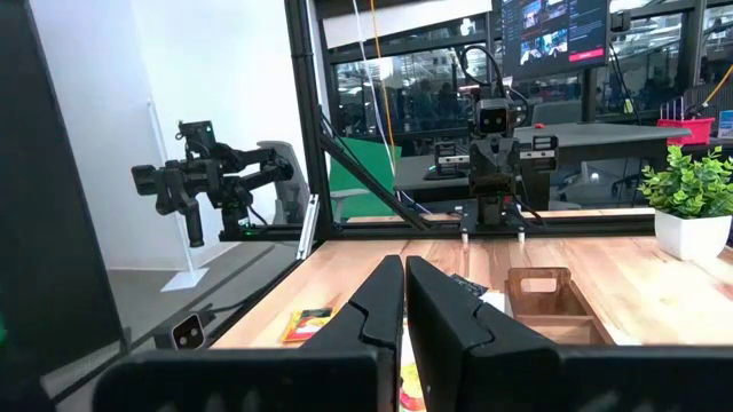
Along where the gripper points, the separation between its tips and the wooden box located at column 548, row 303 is 0.268 m.
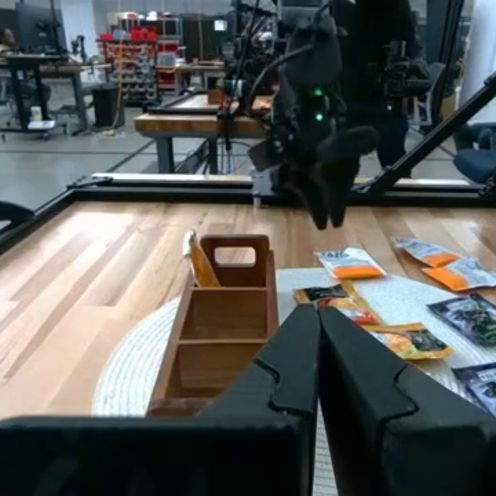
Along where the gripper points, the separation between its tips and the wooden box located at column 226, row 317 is 0.242 m.
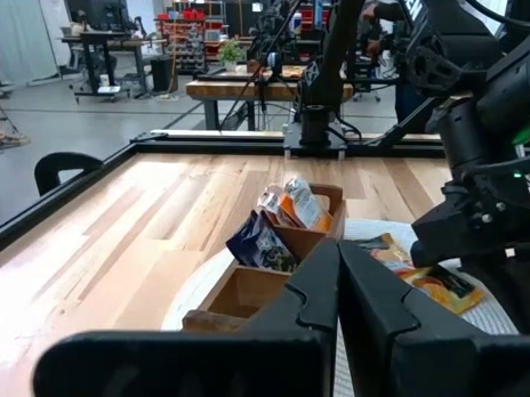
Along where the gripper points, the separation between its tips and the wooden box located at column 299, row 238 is 0.223 m.
